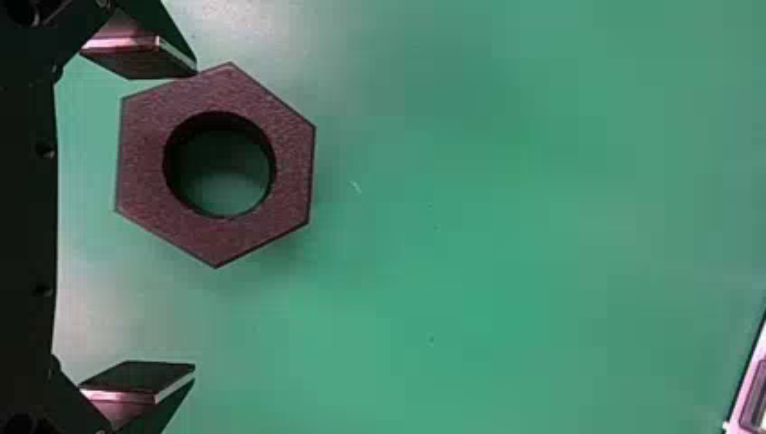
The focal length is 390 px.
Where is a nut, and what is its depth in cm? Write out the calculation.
Position in the image: (219, 94)
Endpoints: (209, 262), (222, 66)
Apparent size = √((222 - 209)² + (262 - 66)²) = 196 px
True size ≈ 9.2 cm
Distance from the camera = focal length × true size / apparent size = 390 × 9.2 / 196 = 18.3 cm
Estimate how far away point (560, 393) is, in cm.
33.1
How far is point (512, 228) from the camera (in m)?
0.304
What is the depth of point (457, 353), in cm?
29.2
